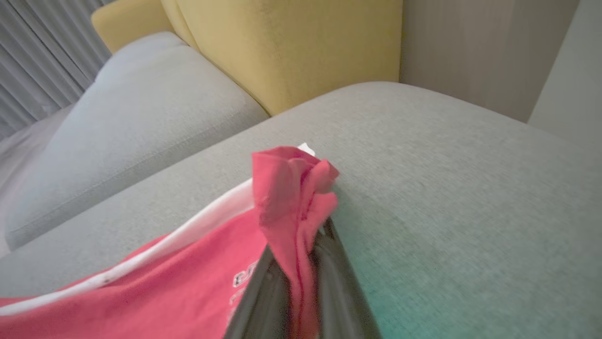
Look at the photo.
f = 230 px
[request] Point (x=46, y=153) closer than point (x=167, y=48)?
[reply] yes
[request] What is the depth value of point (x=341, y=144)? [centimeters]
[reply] 24.0
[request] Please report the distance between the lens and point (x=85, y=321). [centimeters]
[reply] 13.2
